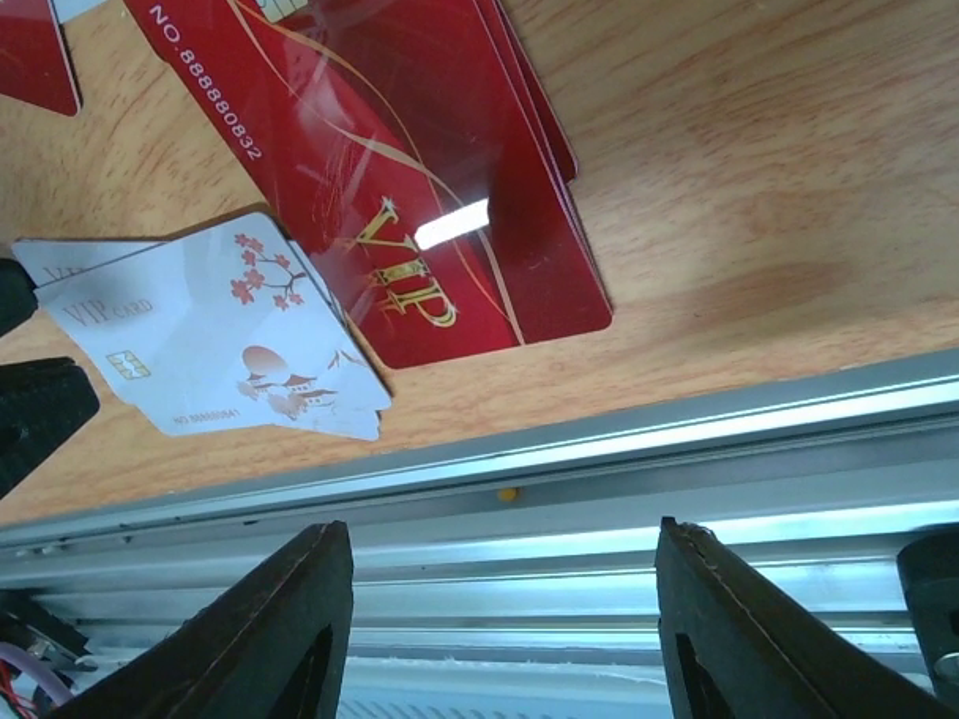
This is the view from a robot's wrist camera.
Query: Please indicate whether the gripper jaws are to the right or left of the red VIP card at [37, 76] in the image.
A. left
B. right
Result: B
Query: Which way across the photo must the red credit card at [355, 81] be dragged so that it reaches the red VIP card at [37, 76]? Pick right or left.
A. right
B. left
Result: B
